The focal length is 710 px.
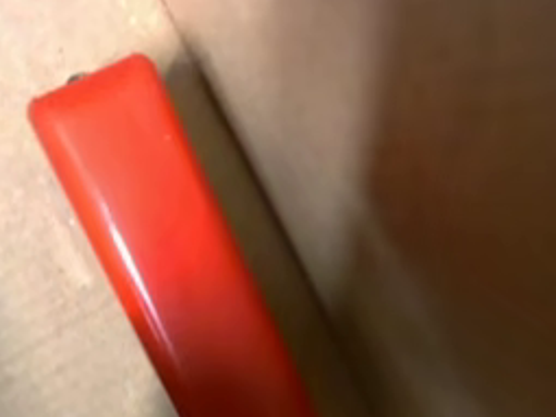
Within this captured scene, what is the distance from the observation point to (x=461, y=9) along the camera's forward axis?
0.07 metres

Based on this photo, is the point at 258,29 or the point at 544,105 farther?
the point at 258,29

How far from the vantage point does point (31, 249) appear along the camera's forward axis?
0.430 ft

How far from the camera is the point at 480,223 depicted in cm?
8.2

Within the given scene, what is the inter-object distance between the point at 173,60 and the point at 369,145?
57 mm

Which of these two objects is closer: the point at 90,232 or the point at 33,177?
the point at 90,232

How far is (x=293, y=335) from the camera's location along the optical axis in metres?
0.15

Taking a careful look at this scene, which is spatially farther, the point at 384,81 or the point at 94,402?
the point at 94,402

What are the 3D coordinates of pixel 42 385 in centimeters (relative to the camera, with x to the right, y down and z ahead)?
(-4.6, 3.5, 13.3)

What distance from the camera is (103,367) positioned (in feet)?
0.45

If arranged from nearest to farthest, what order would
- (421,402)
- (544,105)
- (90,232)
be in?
(544,105), (90,232), (421,402)

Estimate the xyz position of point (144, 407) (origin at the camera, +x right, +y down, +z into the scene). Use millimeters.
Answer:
(-27, 40, 139)

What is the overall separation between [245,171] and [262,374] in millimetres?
48

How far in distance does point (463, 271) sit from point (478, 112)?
0.03 metres

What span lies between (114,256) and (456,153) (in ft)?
0.17

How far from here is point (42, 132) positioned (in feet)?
0.34

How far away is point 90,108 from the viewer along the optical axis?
0.337 ft

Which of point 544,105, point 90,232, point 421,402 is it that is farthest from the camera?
point 421,402

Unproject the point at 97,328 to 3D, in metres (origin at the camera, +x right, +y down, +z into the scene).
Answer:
(-0.036, 0.024, 0.136)

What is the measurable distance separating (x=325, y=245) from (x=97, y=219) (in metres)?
0.04

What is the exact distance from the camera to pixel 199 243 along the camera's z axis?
0.11m

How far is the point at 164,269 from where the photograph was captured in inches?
4.11
